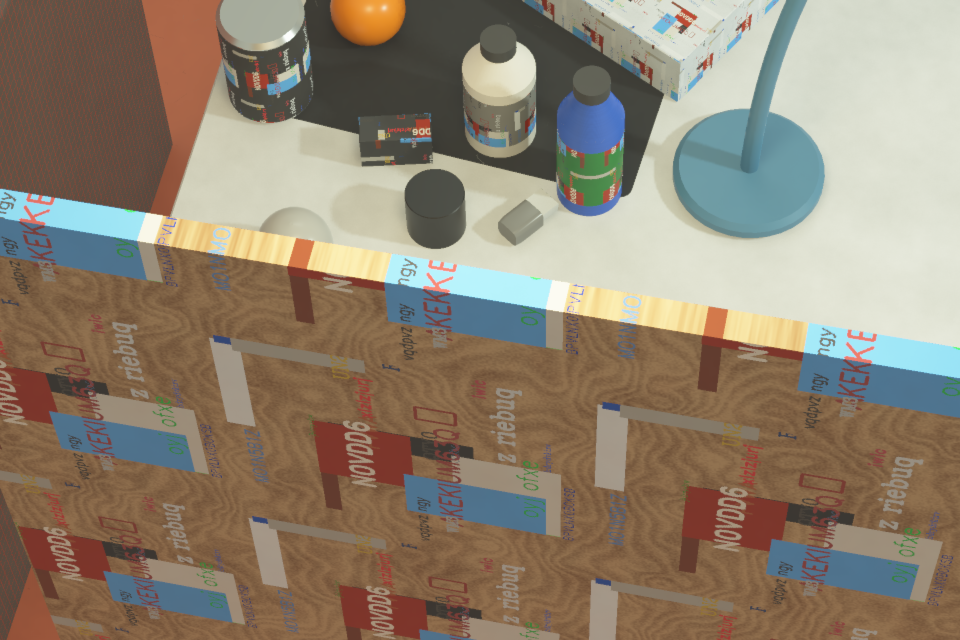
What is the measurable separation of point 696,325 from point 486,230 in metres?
0.675

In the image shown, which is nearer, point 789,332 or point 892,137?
point 789,332

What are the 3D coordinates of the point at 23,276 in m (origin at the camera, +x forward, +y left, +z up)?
(1.544, 0.280, 0.027)

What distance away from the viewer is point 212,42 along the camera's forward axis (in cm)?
325.5

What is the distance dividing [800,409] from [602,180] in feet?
1.999

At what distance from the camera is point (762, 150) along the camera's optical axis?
2.115 m

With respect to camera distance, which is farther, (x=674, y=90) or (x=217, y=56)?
(x=217, y=56)

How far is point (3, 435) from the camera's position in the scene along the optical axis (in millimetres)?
1739

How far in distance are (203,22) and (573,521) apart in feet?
5.703

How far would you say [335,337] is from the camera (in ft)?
5.010

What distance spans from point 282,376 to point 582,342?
0.710 ft

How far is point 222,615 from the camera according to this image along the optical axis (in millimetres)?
1925

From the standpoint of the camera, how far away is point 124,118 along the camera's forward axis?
9.640 feet

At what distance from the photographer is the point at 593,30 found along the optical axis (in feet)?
7.143

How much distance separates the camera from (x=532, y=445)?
1591 mm

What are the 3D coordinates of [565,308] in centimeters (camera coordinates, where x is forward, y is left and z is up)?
(144.8, -4.9, 0.7)

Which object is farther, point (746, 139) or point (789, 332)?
point (746, 139)
